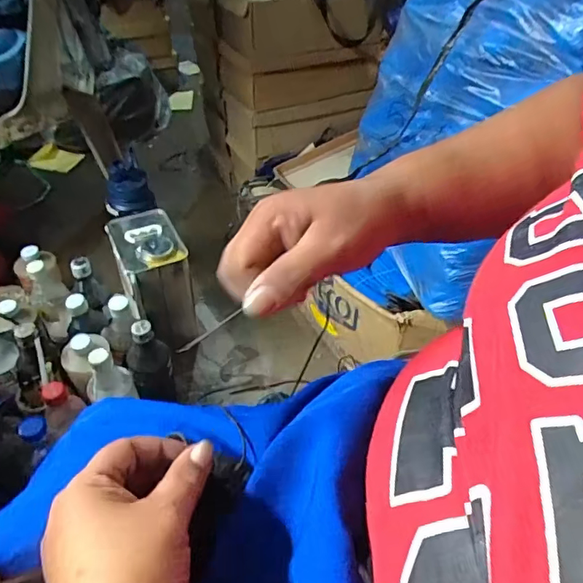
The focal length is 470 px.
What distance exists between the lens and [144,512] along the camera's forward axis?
0.219m

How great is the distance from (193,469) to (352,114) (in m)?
1.011

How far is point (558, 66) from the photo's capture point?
0.532 m

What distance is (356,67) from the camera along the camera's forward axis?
3.411 feet

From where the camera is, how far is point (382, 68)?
78.5cm

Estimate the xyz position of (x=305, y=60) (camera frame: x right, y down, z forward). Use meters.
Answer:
(0.030, -0.484, 0.995)

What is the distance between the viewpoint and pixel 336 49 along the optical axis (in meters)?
0.995

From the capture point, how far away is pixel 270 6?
0.888m

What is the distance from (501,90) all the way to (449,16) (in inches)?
5.80

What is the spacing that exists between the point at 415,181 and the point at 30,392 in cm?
65.9

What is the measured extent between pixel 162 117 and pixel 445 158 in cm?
147.9

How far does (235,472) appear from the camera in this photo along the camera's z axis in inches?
10.97

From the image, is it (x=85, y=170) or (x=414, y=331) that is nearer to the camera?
(x=414, y=331)

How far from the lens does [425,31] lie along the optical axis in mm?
687

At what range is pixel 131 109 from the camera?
151.8 centimetres

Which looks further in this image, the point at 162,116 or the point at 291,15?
the point at 162,116

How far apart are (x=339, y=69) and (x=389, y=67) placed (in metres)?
0.307

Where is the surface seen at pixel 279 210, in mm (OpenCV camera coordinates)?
(-7, -45, 264)

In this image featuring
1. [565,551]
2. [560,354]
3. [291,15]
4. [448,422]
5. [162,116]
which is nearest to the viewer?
[565,551]

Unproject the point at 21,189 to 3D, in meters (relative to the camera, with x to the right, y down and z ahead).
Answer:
(-0.799, -0.303, 1.407)

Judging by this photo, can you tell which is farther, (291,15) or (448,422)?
(291,15)

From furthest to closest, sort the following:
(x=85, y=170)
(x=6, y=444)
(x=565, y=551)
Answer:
(x=85, y=170) > (x=6, y=444) > (x=565, y=551)

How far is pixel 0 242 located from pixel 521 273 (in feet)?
4.268
